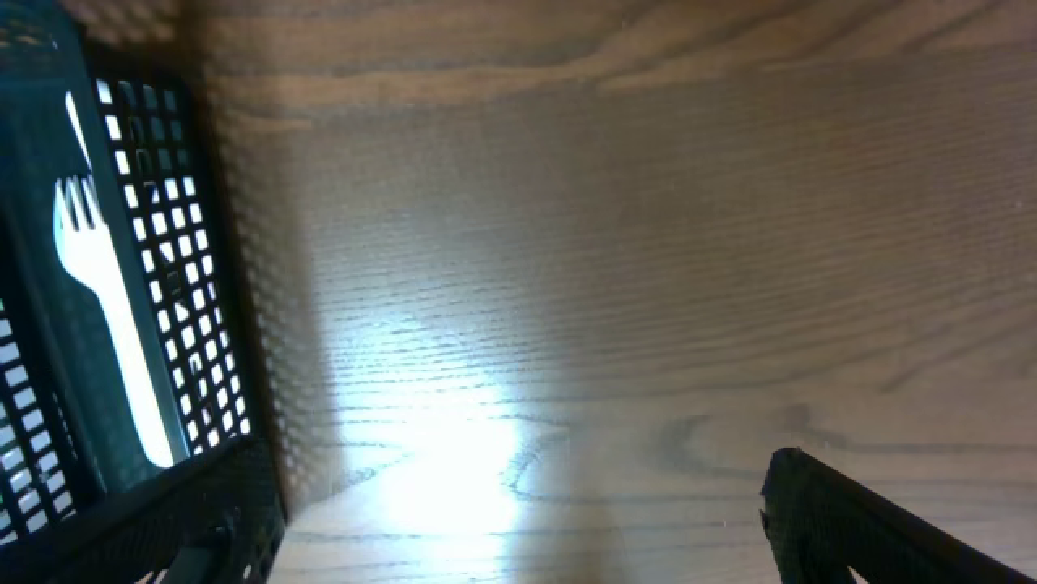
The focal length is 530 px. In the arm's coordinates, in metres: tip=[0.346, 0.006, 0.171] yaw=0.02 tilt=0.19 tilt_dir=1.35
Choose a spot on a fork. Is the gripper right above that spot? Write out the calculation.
Fork: at (81, 227)
Going straight down, the gripper lands at: (499, 273)
Offset right in the image ≈ -0.200 m
Offset up in the image ≈ 0.025 m
Image right, in the arm's axes = (cos(yaw), sin(yaw)) = (cos(0.02), sin(0.02)) = (1.000, 0.020)
Image up, in the arm's axes = (-sin(yaw), cos(yaw)) = (-0.020, 1.000)
Move = offset right × image right + offset up × image up = -0.200 × (1.000, 0.020) + 0.025 × (-0.020, 1.000) = (-0.201, 0.021) m
New position = tip + move = (0.346, 0.006) + (-0.201, 0.021) = (0.145, 0.027) m
Length of the move = √((-0.201)² + 0.021²) = 0.202 m
Lined up (within 0.02 m)? 0.202 ≥ 0.02, so no
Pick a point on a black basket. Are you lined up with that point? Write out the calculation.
Black basket: at (76, 469)
Going straight down, the gripper lands at: (499, 273)
Offset right in the image ≈ -0.229 m
Offset up in the image ≈ -0.106 m
Image right, in the arm's axes = (cos(yaw), sin(yaw)) = (cos(0.02), sin(0.02)) = (1.000, 0.020)
Image up, in the arm's axes = (-sin(yaw), cos(yaw)) = (-0.020, 1.000)
Move = offset right × image right + offset up × image up = -0.229 × (1.000, 0.020) + (-0.106) × (-0.020, 1.000) = (-0.227, -0.111) m
New position = tip + move = (0.346, 0.006) + (-0.227, -0.111) = (0.119, -0.105) m
Length of the move = √((-0.227)² + (-0.111)²) = 0.253 m
Lined up (within 0.02 m)? 0.253 ≥ 0.02, so no
